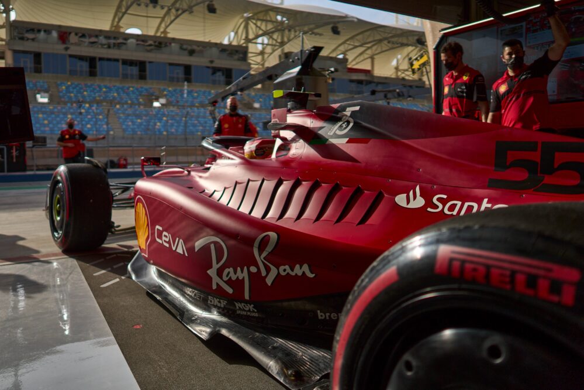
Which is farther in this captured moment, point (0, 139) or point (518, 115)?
point (0, 139)

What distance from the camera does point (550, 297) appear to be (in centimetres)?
82

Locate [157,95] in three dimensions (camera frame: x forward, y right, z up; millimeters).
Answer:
(35062, -9836, 7292)

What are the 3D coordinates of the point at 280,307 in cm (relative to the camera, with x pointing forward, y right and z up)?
(218, -5, -51)

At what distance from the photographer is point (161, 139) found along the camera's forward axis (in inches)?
1048

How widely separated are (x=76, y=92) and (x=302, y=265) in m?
34.0

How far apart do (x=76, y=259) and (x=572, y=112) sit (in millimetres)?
4399

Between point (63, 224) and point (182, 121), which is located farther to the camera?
point (182, 121)

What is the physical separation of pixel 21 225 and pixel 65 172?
261cm

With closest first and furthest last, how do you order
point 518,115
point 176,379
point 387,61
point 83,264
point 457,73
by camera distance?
1. point 176,379
2. point 518,115
3. point 457,73
4. point 83,264
5. point 387,61

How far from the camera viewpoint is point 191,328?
8.24 feet

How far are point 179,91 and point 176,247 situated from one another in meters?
35.6

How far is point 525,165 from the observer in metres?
1.78

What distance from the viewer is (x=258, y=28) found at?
1752 inches

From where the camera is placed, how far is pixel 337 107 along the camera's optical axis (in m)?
2.46

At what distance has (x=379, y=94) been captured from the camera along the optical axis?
25312 millimetres

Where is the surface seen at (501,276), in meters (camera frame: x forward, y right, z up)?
(0.87, 0.38, -0.15)

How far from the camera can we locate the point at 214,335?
251cm

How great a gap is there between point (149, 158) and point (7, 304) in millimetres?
1617

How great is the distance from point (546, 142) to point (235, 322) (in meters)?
1.63

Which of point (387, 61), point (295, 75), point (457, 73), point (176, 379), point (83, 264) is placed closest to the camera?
point (176, 379)

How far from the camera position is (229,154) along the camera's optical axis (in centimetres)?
311

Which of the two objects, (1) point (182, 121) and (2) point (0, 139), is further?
(1) point (182, 121)
